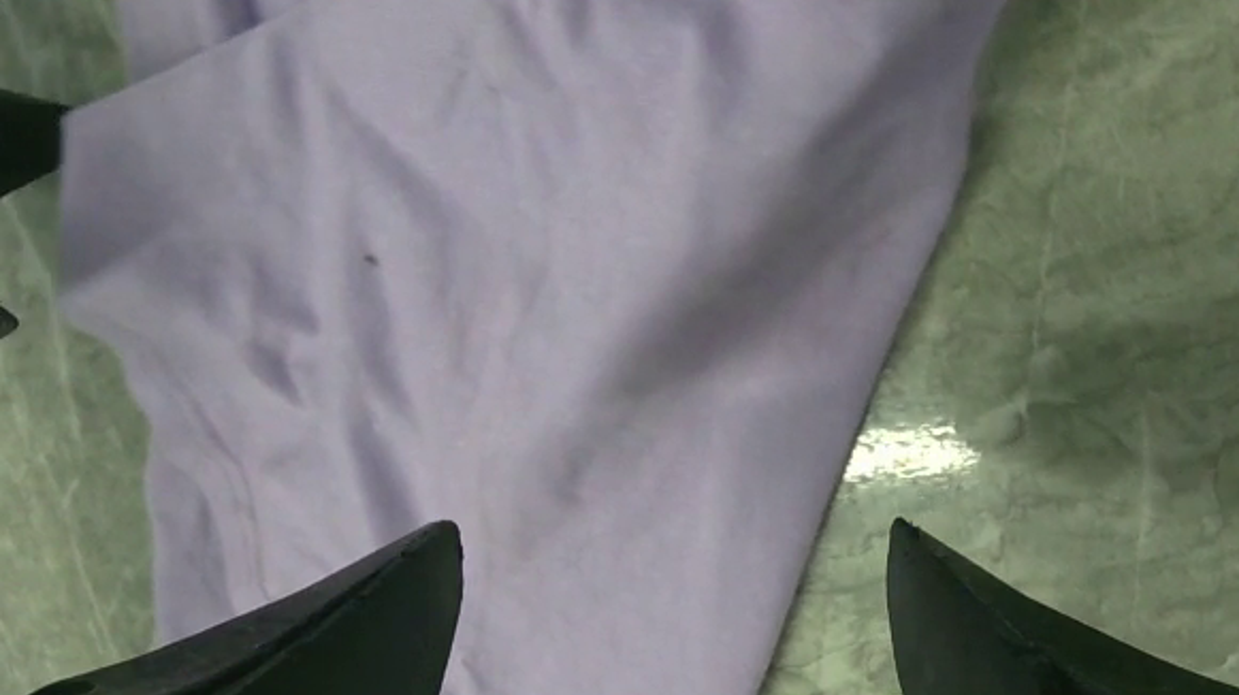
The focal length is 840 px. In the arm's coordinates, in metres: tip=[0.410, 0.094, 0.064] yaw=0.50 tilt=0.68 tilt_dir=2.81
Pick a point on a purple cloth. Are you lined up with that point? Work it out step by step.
Purple cloth: pixel (534, 237)
Going straight down, the gripper lands at: (778, 454)
Offset right in the picture ≈ -0.057 m
Offset up in the picture ≈ 0.045 m
Picture right, in the arm's axes = (cos(yaw), sin(yaw)) = (cos(0.50), sin(0.50)) = (0.878, 0.479)
Picture up, in the arm's axes = (-sin(yaw), cos(yaw)) = (-0.479, 0.878)
Move = offset right × picture right + offset up × picture up = -0.057 × (0.878, 0.479) + 0.045 × (-0.479, 0.878) = (-0.072, 0.012) m
New position = tip + move = (0.410, 0.094) + (-0.072, 0.012) = (0.338, 0.106) m
Length of the move = √((-0.072)² + 0.012²) = 0.073 m
Lined up (within 0.02 m)? 0.073 ≥ 0.02, so no
